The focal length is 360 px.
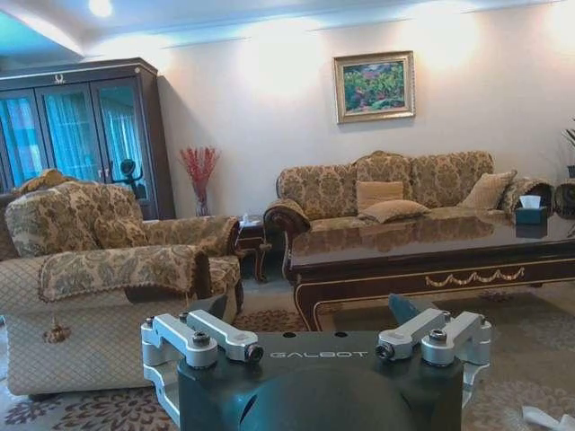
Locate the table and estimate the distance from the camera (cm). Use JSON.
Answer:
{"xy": [431, 256], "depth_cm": 160.4}

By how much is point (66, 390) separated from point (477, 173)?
3.524m

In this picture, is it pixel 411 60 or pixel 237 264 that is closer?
pixel 237 264

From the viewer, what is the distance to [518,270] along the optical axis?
1.638 metres

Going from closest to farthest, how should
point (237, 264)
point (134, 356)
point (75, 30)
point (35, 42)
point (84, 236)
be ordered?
1. point (134, 356)
2. point (84, 236)
3. point (237, 264)
4. point (35, 42)
5. point (75, 30)

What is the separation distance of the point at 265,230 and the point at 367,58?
6.785 feet

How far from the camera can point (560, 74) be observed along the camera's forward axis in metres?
3.541

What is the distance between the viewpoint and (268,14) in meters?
3.520

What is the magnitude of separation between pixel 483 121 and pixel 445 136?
418 mm

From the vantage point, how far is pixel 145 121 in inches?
130.27

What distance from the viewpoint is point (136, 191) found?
342.7 cm

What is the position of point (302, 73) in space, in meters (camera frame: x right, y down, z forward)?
(0.135, -1.506, 3.608)

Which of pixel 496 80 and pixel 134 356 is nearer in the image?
pixel 134 356

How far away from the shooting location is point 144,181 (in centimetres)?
340.8

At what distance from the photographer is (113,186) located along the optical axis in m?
2.207

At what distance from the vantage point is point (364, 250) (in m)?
1.757

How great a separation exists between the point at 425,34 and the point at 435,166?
4.464ft

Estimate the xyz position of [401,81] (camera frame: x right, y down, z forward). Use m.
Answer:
(1.137, -1.414, 3.578)

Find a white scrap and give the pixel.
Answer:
(548, 417)
